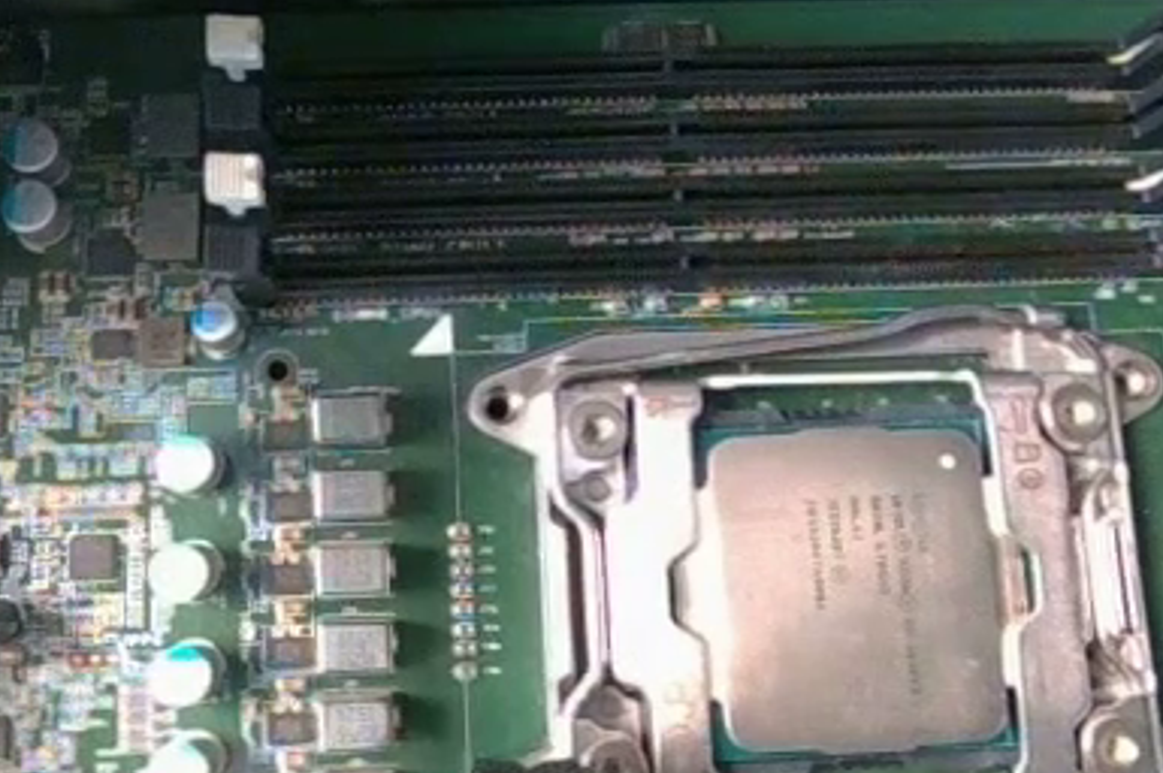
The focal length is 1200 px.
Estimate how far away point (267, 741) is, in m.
0.165
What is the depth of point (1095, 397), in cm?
17.0
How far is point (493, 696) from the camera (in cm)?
16.7
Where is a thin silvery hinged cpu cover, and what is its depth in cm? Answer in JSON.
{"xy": [623, 581], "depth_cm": 16.4}
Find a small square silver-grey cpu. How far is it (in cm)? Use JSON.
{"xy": [889, 584], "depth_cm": 16.3}
